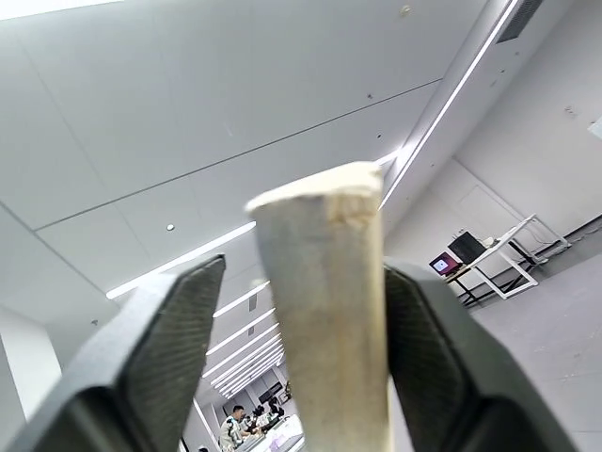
| estimated depth of pixel (339, 307) | 2.9 inches |
| pixel (69, 124) ↔ pixel (311, 410) distance | 78.5 inches |
| pixel (389, 293) depth estimate | 3.1 inches |
| further back: pixel (69, 124) or pixel (71, 209) | pixel (71, 209) |
